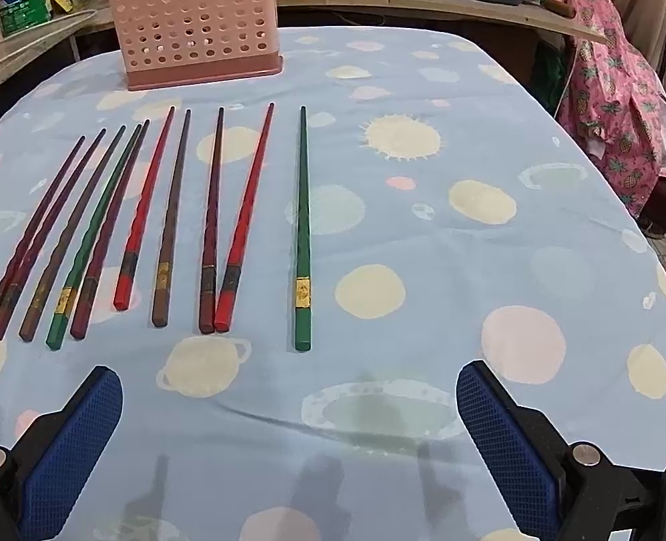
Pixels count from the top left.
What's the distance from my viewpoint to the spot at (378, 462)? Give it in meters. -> 0.152 meters
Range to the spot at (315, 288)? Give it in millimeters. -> 212 millimeters
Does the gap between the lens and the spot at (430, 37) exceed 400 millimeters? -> yes
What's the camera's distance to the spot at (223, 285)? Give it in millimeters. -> 209 millimeters
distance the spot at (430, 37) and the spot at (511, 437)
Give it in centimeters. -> 60.5 centimeters
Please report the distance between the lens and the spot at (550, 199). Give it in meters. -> 0.266 meters
